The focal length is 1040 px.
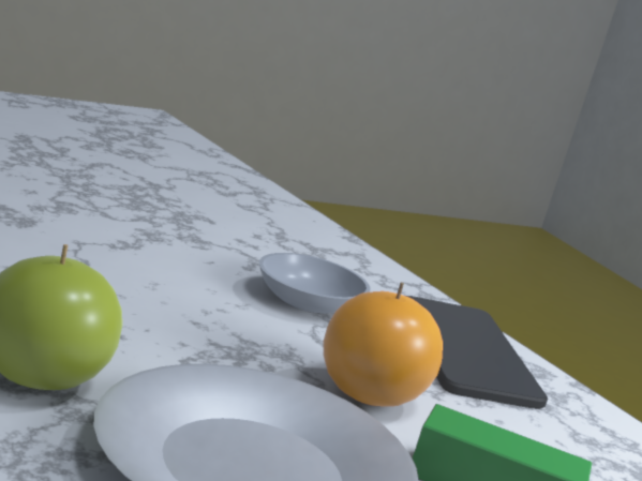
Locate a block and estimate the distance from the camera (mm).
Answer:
[502,469], 536 mm

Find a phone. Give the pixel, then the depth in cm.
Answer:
(480,358), 72.2 cm

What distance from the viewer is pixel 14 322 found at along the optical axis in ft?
1.673

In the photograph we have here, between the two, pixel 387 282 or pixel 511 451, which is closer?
pixel 511 451

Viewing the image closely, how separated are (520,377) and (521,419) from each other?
5.0 centimetres

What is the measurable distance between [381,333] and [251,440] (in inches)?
4.01

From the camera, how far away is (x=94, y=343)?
1.715 feet

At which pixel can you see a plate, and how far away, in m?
[255, 451], 0.530 m

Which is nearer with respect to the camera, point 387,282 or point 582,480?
point 582,480

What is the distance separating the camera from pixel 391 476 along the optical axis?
1.705 ft

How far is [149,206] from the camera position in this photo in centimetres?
88.7

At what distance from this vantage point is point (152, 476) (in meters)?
0.469

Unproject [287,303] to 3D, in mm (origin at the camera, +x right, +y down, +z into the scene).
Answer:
(-24, 46, 752)

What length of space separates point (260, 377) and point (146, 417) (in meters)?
0.083

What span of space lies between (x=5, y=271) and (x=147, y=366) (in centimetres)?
10.7

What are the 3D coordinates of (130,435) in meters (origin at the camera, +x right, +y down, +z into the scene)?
(-0.091, 0.093, 0.499)

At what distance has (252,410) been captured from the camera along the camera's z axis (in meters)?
0.565

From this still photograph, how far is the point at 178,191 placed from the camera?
951 millimetres

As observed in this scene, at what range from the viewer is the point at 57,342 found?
511 mm

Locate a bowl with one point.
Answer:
(312,281)
